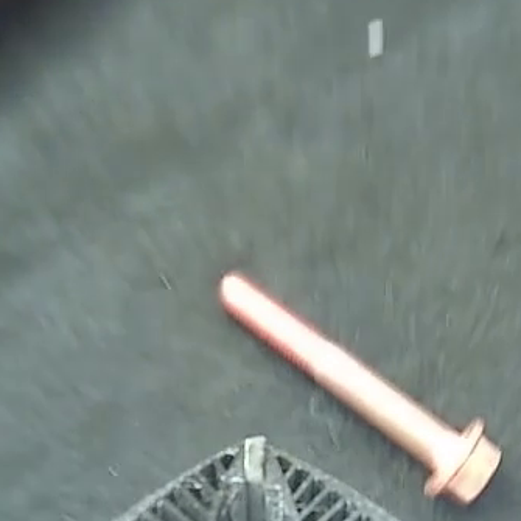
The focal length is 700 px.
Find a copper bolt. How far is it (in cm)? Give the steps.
Location: (358, 384)
Edges: (258, 338), (490, 478)
Apparent size = sqrt((490 - 258)**2 + (478 - 338)**2) = 271 px
True size ~ 6.2 cm
Distance from the camera = focal length * true size / apparent size = 700 * 6.2 / 271 = 16.0 cm
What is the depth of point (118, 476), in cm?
16.5
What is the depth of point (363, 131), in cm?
17.4
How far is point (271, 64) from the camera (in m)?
0.175
